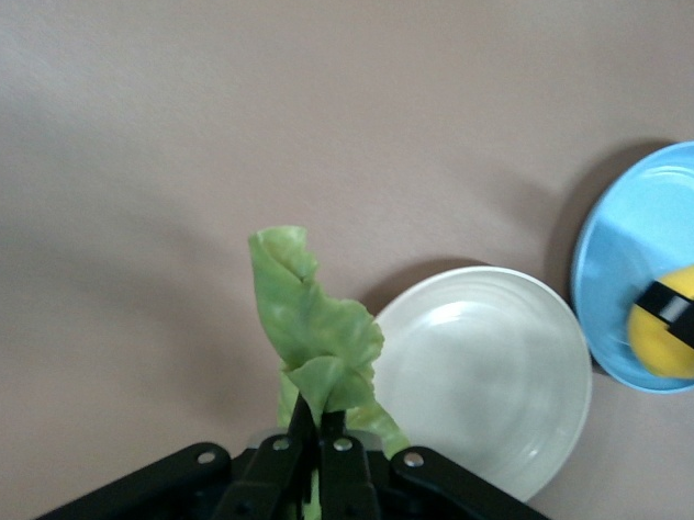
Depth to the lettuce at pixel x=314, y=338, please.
approximately 12.8 cm

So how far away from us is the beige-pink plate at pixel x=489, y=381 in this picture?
approximately 31.4 cm

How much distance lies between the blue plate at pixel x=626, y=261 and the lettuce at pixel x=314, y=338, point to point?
approximately 30.1 cm

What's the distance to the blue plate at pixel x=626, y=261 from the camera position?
approximately 32.6 cm

